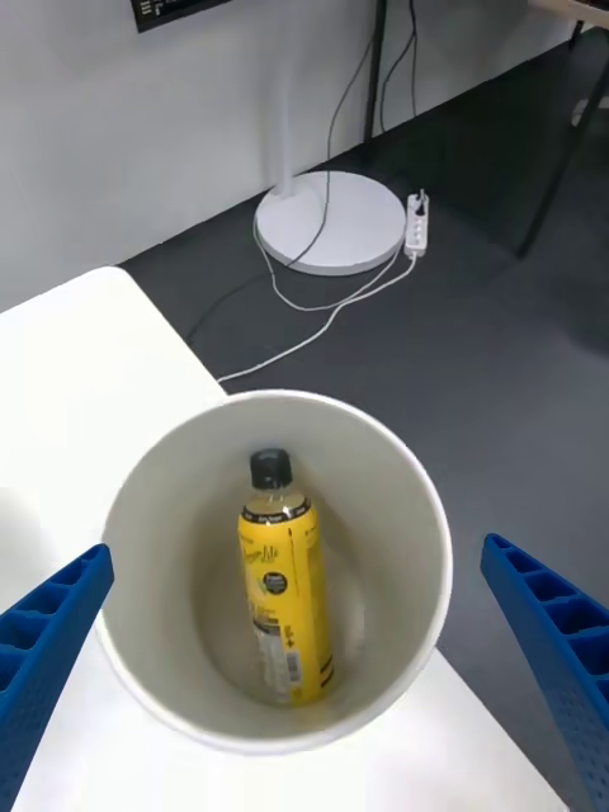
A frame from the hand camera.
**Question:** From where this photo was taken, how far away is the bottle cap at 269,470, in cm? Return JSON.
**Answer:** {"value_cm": 36.9}

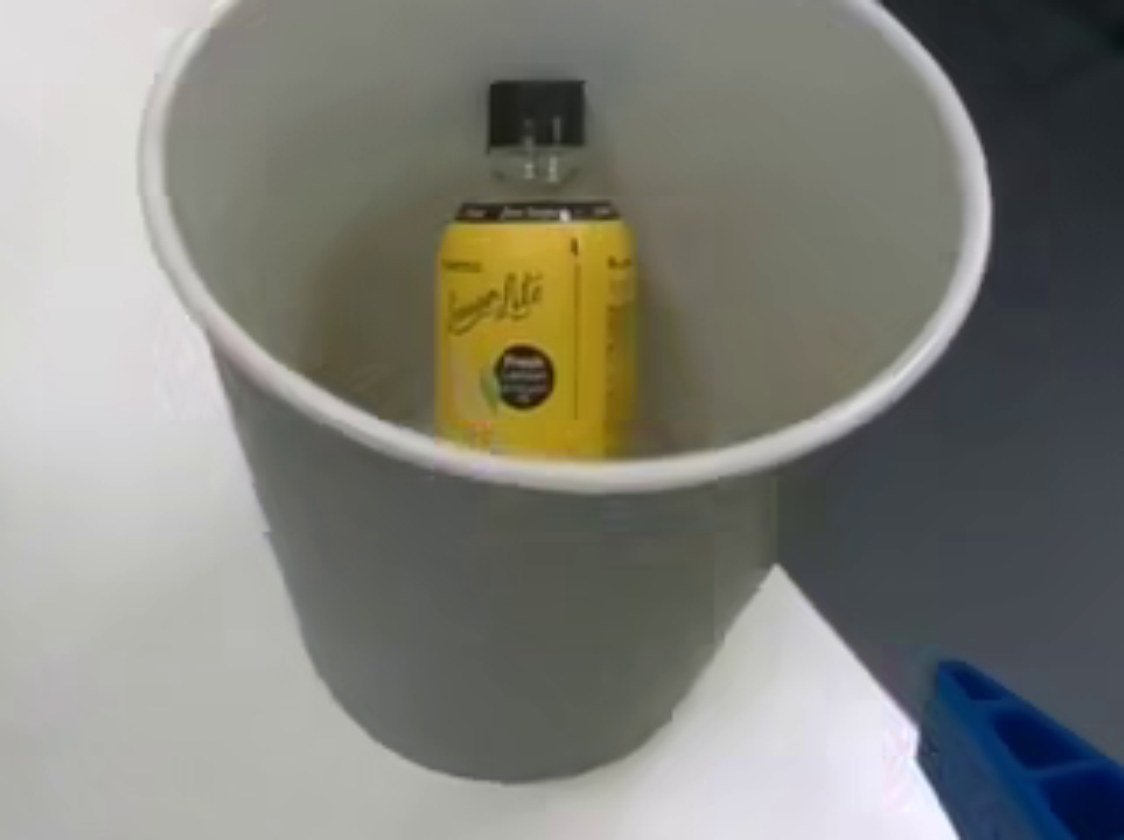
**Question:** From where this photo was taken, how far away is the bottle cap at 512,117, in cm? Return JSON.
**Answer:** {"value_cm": 42.8}

